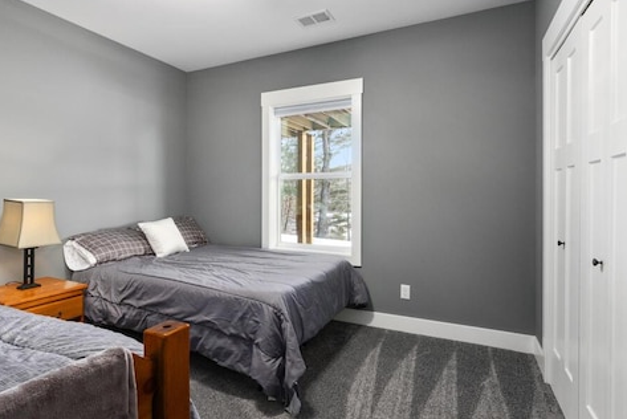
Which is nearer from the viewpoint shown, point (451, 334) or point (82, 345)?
point (82, 345)

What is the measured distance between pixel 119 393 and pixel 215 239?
3246 mm

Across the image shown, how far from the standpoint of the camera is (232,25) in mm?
2998

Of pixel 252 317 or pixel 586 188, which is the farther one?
pixel 252 317

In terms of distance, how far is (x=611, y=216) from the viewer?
1.38 meters

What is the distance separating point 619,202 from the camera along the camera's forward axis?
1.30 m

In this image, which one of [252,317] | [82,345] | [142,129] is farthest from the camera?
[142,129]

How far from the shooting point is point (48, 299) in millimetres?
2231

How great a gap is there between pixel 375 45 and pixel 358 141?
2.75ft

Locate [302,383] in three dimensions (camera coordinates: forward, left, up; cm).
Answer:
(223, 7, -107)

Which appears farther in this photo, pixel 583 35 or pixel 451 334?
pixel 451 334

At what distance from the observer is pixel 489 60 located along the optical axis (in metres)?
2.84

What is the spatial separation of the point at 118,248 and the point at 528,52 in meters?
3.54

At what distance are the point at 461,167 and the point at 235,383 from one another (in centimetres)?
229

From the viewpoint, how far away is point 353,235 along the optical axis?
331cm

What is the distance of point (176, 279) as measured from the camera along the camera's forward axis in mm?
2333

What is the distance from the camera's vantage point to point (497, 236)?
9.36 feet

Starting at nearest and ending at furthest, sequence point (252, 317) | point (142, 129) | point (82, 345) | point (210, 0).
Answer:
point (82, 345) < point (252, 317) < point (210, 0) < point (142, 129)

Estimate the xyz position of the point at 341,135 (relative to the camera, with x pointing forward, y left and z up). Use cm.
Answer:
(348, -25, 71)

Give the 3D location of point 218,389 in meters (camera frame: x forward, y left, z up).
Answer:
(2.14, 0.58, -1.07)

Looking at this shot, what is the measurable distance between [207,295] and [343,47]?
249 cm

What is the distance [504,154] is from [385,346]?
1712 millimetres

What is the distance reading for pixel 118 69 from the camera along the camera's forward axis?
3.28 metres
